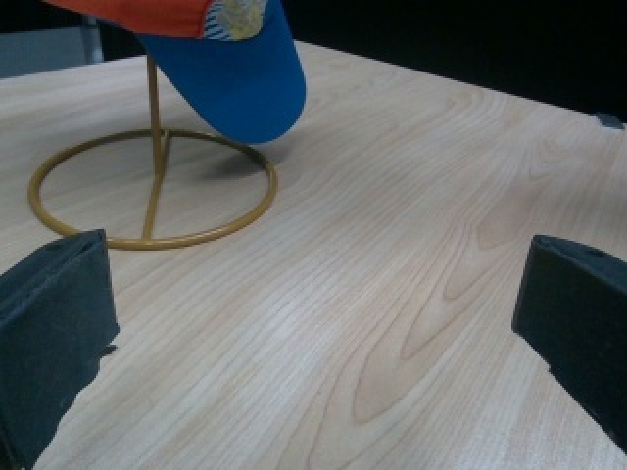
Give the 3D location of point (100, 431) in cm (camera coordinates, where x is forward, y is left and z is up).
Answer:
(14.0, 7.3, -6.8)

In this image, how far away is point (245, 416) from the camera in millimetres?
153

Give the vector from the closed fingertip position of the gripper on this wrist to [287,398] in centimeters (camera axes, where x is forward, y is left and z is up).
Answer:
(4.7, 0.9, -5.5)

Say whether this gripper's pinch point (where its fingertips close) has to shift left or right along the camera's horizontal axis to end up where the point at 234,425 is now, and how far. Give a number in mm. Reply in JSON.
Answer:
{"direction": "left", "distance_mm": 27}

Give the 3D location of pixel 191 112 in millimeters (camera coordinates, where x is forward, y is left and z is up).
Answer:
(393, 116, 116)

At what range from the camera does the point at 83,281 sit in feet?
0.246

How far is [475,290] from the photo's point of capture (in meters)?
0.229

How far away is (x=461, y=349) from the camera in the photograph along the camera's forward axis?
0.638 ft

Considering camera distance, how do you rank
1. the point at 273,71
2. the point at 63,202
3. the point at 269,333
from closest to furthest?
1. the point at 269,333
2. the point at 63,202
3. the point at 273,71

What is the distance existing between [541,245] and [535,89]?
2.154ft

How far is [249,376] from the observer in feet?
0.548

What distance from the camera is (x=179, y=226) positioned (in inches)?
9.56

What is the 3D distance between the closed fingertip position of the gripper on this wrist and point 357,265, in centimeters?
12.4

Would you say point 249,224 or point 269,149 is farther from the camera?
point 269,149

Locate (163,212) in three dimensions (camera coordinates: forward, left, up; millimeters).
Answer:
(252, 92, 14)

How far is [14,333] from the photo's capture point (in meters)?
0.057

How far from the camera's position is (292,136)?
1.223ft

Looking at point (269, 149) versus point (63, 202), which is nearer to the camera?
point (63, 202)

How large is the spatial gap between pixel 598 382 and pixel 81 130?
0.371m

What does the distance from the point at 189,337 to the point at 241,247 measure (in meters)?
0.068

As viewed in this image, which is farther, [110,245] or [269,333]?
[110,245]

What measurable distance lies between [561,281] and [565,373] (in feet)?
0.057

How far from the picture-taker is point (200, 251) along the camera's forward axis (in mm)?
227

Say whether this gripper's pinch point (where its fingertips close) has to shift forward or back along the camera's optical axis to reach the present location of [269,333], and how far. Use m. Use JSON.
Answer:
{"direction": "forward", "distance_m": 0.073}

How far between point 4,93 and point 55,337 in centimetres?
43.4

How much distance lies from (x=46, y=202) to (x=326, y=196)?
0.585 feet

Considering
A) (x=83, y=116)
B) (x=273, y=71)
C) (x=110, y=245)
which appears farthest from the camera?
(x=83, y=116)
